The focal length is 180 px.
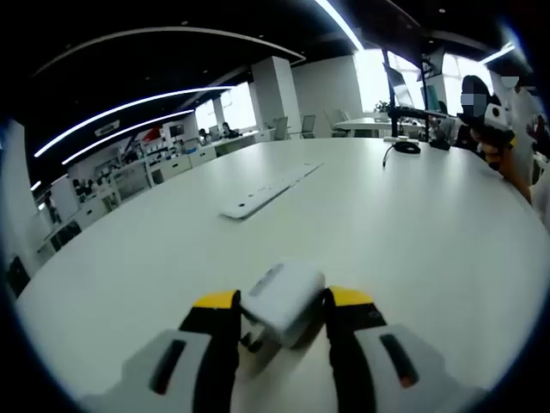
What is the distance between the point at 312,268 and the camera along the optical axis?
10.6 cm

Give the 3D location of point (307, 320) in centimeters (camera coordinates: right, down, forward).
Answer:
(1.8, 7.0, 9.3)

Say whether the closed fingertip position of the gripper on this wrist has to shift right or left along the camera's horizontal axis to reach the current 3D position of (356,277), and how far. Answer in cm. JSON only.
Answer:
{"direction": "right", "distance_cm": 6.7}

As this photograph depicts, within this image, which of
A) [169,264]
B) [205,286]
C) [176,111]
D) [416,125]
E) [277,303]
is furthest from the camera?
[176,111]

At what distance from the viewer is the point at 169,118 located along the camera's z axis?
543.6 centimetres

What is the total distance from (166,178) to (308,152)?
6.119 feet

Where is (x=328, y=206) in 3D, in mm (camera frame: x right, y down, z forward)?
(69, 2, 242)

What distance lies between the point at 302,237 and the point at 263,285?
0.100 metres

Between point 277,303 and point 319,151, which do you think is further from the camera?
point 319,151

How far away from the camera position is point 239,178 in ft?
1.467

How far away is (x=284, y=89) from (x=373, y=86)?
7.369 ft

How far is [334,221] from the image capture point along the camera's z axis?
0.683 feet

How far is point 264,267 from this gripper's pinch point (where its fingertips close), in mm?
42

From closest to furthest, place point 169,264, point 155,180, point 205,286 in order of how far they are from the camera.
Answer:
point 205,286 → point 169,264 → point 155,180

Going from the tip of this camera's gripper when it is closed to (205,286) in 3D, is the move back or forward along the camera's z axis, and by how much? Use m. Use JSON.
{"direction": "forward", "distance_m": 0.025}

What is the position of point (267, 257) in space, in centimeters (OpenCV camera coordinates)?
(-1.1, 5.2, 17.5)

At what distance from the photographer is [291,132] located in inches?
150.40

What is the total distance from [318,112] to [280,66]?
166.2cm

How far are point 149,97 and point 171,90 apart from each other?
69.0cm

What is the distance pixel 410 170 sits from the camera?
0.308 meters

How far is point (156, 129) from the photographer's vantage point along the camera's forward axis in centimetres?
530.5

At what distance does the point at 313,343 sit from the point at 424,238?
0.495 ft

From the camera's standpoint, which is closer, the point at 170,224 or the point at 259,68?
the point at 170,224

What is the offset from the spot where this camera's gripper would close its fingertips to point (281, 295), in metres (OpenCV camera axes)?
(0.004, -0.001, -0.034)

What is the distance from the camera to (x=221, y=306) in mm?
80

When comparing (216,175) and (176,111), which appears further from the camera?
(176,111)

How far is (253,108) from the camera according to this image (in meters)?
5.241
